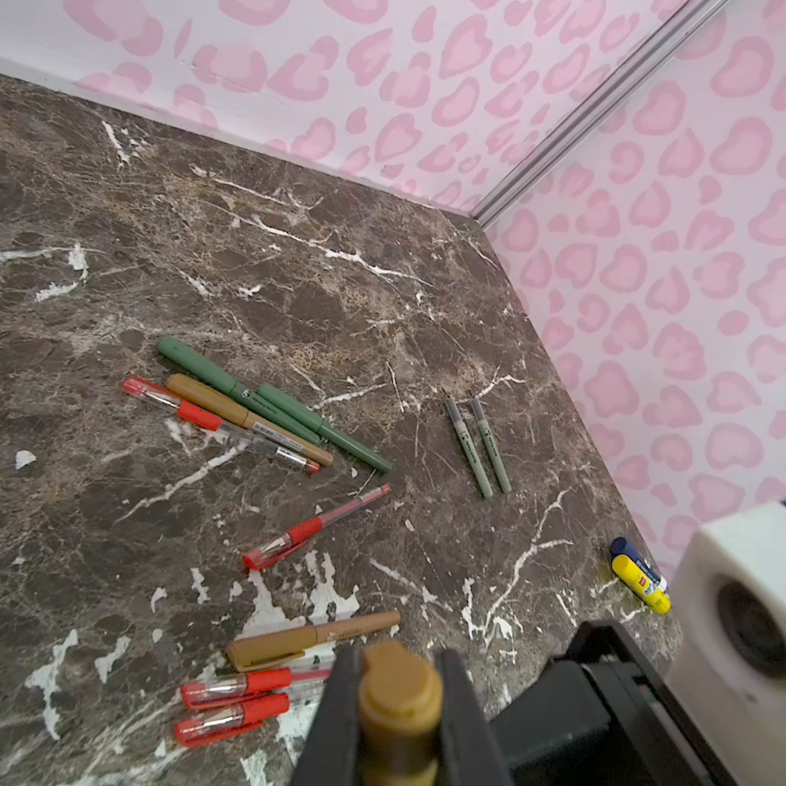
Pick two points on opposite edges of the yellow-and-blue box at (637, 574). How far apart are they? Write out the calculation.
True size: about 12.6 cm
Edges: (611, 543), (668, 612)
Size in the image = sqrt((668 - 611)^2 + (612 - 543)^2) = 89 px
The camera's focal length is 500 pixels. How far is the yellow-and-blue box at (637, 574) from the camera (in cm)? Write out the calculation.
Depth = focal length * true size / size in the image = 500 * 12.6 / 89 = 70.8 cm
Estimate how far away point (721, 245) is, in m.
0.720
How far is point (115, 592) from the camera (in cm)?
27.3
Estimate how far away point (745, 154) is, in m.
0.690
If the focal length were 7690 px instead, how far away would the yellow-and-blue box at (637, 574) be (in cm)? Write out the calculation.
Depth = focal length * true size / size in the image = 7690 * 12.6 / 89 = 1088.7 cm
